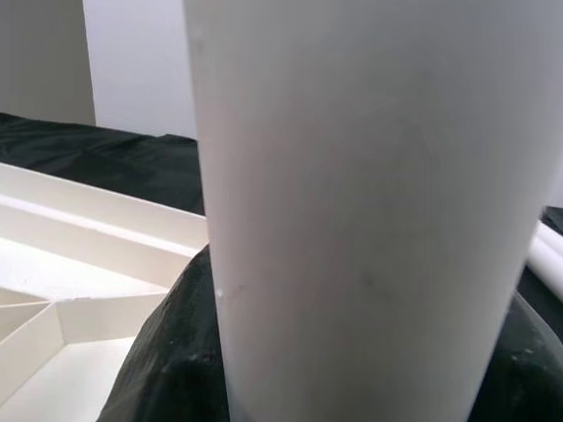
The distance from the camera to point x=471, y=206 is 5.0 cm.
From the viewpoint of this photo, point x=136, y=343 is 6.6 cm away.
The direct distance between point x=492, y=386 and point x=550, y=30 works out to 4.9 cm.
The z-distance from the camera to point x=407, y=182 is 4.8 cm.
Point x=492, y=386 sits 6.0 cm from the camera.
